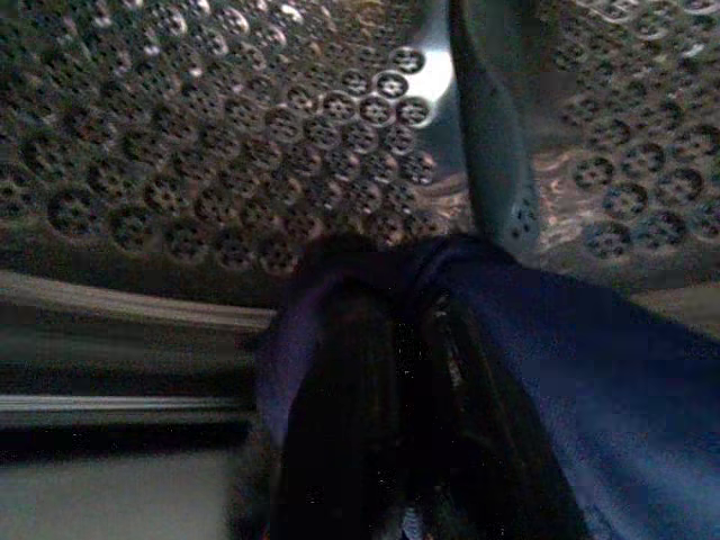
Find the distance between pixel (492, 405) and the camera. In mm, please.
Around 63 millimeters
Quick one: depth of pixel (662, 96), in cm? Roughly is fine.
Around 30 centimeters
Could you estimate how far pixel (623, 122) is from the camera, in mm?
Around 303 millimeters
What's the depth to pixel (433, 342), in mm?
Around 75 millimeters
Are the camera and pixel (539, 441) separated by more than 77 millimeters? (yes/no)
No
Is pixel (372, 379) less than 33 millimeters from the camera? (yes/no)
No
